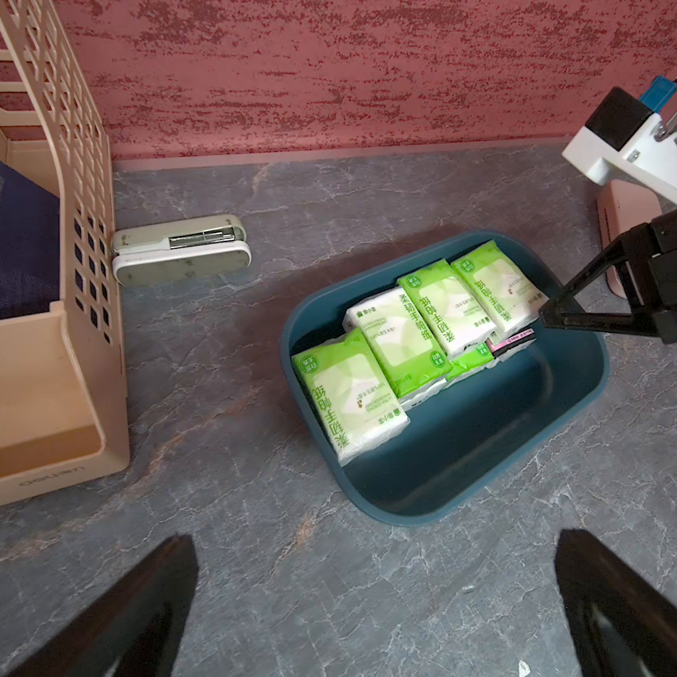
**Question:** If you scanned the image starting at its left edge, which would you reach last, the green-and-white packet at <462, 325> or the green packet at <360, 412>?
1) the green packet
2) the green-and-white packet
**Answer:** 2) the green-and-white packet

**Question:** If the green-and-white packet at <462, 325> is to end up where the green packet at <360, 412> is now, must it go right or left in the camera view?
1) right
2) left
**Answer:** 2) left

